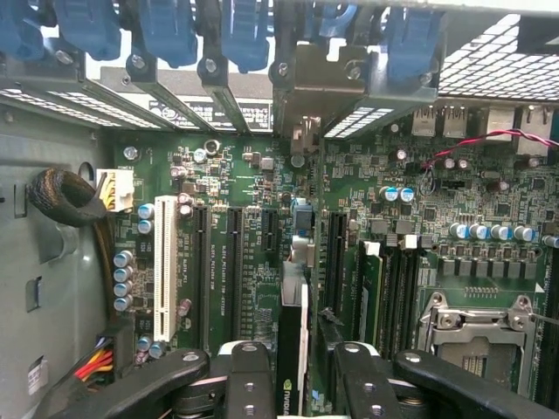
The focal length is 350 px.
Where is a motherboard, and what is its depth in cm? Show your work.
Position in the image: (420, 255)
Opposite edges: (115, 276), (550, 262)
Span in pixels = √((550 − 115)² + (276 − 262)²) = 435 px
Actual span ≈ 27.0 cm
Distance = focal length × actual span ÷ span in pixels = 350 × 27.0 ÷ 435 = 21.7 cm
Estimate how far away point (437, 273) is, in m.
0.215
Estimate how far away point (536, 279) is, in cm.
21.7
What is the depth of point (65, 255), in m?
0.172
